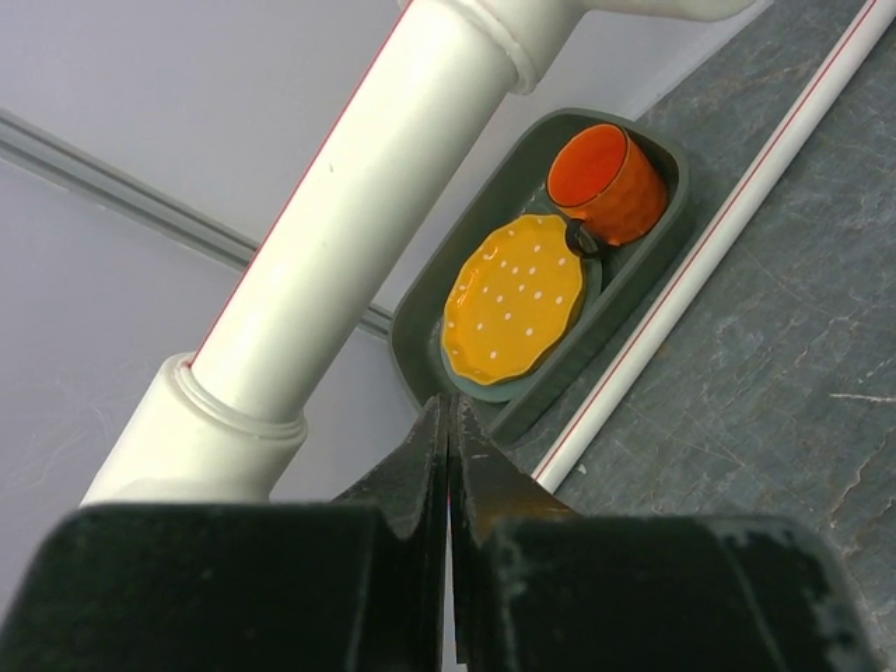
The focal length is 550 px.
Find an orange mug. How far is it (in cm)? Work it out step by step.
Pixel: (605, 182)
Endpoints: (577, 136), (629, 241)
Size in pixels = sqrt((629 - 577)^2 + (241 - 136)^2) = 117 px
True size ≈ 11.2 cm
Depth = focal length * true size / size in pixels = 550 * 11.2 / 117 = 52.6 cm
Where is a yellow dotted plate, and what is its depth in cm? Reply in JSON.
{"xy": [514, 300], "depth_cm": 58.9}
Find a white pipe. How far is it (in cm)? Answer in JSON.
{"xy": [863, 34], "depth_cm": 43.8}
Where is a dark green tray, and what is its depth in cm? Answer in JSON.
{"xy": [511, 195], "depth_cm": 64.8}
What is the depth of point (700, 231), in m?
0.483
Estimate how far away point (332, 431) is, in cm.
61.3
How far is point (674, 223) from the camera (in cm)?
46.2
